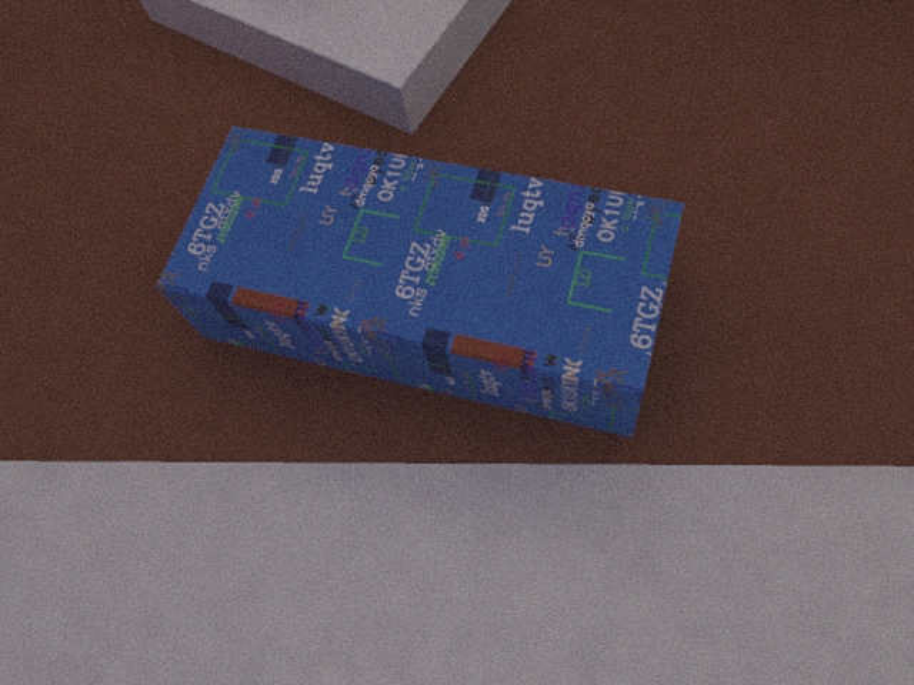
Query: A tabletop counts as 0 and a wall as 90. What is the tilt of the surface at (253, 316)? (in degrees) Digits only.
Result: 90
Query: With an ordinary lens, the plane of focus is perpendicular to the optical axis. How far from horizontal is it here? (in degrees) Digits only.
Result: 25
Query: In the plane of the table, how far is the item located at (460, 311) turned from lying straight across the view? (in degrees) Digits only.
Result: 16
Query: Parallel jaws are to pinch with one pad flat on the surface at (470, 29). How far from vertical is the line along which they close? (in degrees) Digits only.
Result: 90
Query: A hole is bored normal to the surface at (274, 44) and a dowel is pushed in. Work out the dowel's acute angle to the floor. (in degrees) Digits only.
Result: 0
